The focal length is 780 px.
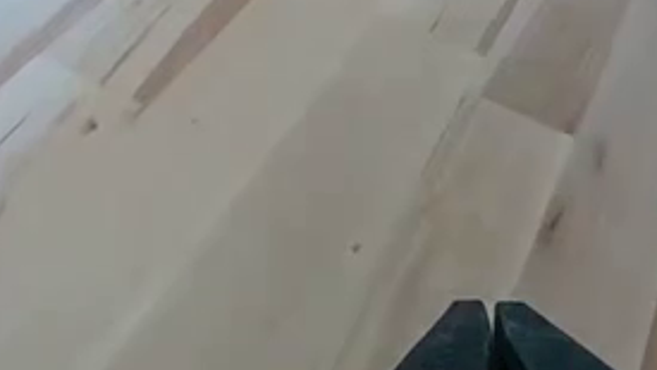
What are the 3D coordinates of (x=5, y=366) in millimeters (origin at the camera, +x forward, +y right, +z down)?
(209, -82, 47)

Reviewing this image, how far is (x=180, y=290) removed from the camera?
226 mm

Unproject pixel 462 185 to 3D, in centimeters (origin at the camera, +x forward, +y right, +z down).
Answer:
(25.8, 4.6, 0.0)

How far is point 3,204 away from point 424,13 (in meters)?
0.168

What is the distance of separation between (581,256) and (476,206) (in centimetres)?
3.8

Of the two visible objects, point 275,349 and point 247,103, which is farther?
point 247,103

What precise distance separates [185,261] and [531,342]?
0.158 m

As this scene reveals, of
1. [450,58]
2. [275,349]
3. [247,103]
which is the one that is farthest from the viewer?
[450,58]

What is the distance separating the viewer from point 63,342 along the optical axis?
0.702 feet

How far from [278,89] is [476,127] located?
0.071 meters

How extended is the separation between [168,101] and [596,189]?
0.149 metres

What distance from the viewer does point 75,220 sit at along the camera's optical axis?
0.237 metres

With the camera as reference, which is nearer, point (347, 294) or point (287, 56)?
point (347, 294)

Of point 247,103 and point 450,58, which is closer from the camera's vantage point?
point 247,103

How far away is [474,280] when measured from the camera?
0.772 feet

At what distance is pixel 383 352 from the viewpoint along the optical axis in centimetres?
21.8

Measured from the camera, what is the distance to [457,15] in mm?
311

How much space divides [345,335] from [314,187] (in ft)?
0.175

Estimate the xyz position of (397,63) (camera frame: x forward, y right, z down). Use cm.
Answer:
(29.0, 2.7, -4.6)

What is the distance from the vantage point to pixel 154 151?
0.256 m

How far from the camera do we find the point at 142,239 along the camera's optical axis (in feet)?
0.771

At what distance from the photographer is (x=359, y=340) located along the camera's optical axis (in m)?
0.221

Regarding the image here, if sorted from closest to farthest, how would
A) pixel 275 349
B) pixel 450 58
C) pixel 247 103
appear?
pixel 275 349 < pixel 247 103 < pixel 450 58
